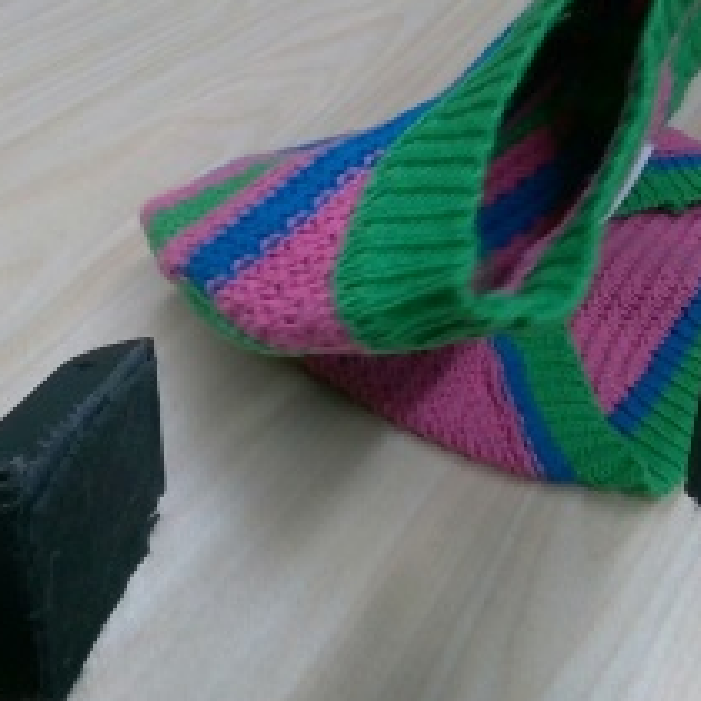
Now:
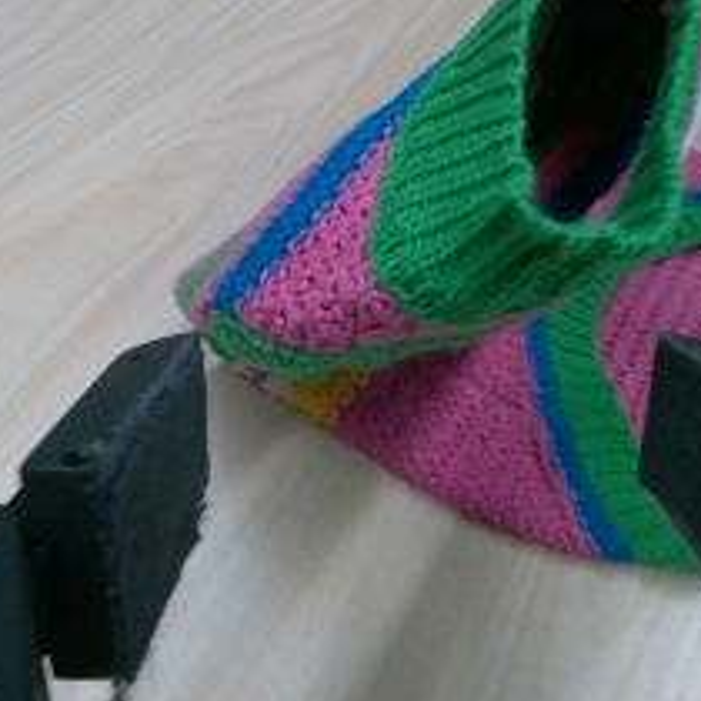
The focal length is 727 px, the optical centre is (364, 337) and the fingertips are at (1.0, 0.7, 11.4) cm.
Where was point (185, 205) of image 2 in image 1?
[230, 145]
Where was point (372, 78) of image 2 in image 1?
[416, 47]
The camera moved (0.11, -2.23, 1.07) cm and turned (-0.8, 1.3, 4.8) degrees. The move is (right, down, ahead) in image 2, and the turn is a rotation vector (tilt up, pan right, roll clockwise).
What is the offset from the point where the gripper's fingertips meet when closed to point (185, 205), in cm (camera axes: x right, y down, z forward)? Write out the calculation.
Match in image 1: (230, 145)
Lens distortion: small
With the camera's turn undone = (230, 145) rotated by (0.8, -1.3, -4.8) degrees = (196, 146)
Disparity in y = 146 - 205 = -59 px
Pixels from centre = 146 - 337 = -191 px
Depth = (focal length * move down - pixels from centre * move ahead) / disparity = (727 * (-2.23) - (-191) * 1.07) / (-59) = (-1621.21 - (-204.37)) / (-59) = -1416.84 / (-59) = 24.0 cm
Right of the camera = (x - centre x) * depth / focal length = (185 - 364) * 24.0 / 727 = -5.9 cm
Down from the camera = (y - centre y) * depth / focal length = (205 - 337) * 24.0 / 727 = -4.4 cm
Offset = (right, down, depth) - fingertips = (-5.9, -4.4, 24.0) - (1.0, 0.7, 11.4) = (-6.9, -5.1, 12.6) cm
Between the fingers? no
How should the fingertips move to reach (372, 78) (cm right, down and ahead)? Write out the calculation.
Match in image 1: (416, 47)
Lens distortion: small
With the camera's turn undone = (416, 47) rotated by (0.8, -1.3, -4.8) degrees = (375, 33)
Disparity in y = 33 - 78 = -45 px
Pixels from centre = 33 - 337 = -304 px
Depth = (focal length * move down - pixels from centre * move ahead) / disparity = (727 * (-2.23) - (-304) * 1.07) / (-45) = (-1621.21 - (-325.28)) / (-45) = -1295.93 / (-45) = 28.8 cm
Right of the camera = (x - centre x) * depth / focal length = (372 - 364) * 28.8 / 727 = 0.3 cm
Down from the camera = (y - centre y) * depth / focal length = (78 - 337) * 28.8 / 727 = -10.3 cm
Offset = (right, down, depth) - fingertips = (0.3, -10.3, 28.8) - (1.0, 0.7, 11.4) = (-0.7, -11.0, 17.4) cm
Between the fingers? no
